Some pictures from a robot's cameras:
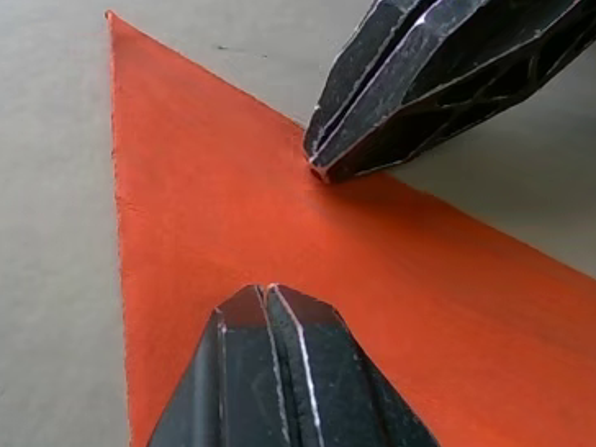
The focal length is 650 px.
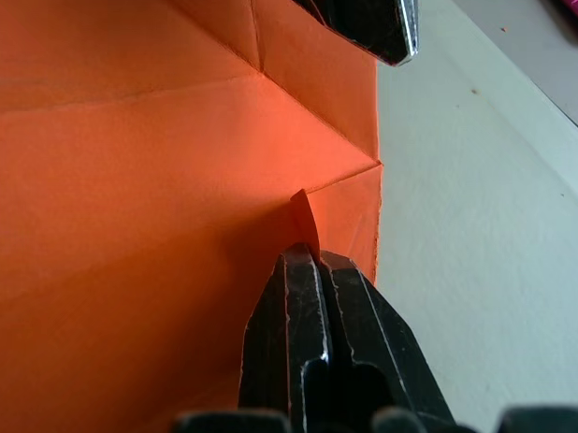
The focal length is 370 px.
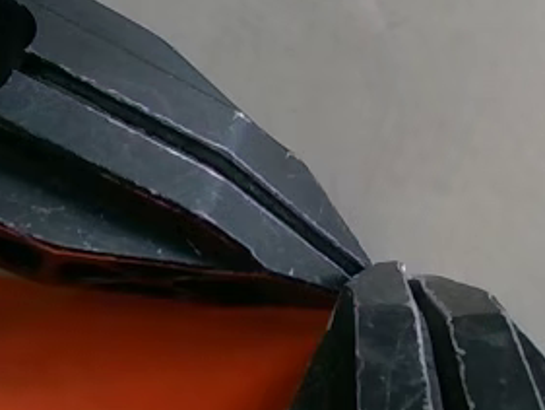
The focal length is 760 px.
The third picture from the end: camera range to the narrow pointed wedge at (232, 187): 0.12 m
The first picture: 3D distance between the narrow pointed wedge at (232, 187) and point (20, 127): 0.04 m
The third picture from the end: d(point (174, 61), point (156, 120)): 0.02 m
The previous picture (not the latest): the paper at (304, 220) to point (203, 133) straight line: 0.04 m
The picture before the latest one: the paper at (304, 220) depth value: 0.11 m
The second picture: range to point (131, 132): 0.11 m
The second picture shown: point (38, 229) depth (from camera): 0.09 m
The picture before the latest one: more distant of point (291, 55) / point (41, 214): point (291, 55)
